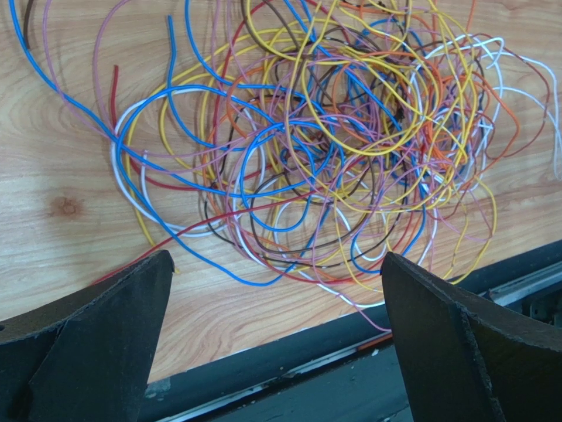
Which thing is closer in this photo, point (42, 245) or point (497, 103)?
point (42, 245)

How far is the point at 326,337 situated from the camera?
299 millimetres

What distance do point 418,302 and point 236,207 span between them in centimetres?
15.9

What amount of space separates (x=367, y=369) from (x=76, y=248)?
24.1 centimetres

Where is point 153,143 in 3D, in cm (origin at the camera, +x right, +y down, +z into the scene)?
(-7.5, -4.0, 22.4)

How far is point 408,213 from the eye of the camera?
1.062ft

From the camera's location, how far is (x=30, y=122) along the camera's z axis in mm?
195

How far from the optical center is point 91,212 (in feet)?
0.694

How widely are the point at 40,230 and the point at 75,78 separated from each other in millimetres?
83

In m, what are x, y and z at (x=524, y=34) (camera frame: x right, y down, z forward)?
(0.244, -0.177, 0.380)

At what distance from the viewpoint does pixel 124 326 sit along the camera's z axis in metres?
0.103

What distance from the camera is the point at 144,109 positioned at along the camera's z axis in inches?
8.66

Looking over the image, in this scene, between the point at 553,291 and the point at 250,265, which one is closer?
the point at 250,265

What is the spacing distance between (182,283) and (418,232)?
199 mm

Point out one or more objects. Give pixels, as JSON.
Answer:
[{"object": "cables", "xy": [311, 140]}]

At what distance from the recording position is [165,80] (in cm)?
22.5

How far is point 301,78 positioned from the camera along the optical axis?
26.1 cm

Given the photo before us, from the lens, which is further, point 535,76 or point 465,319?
point 535,76
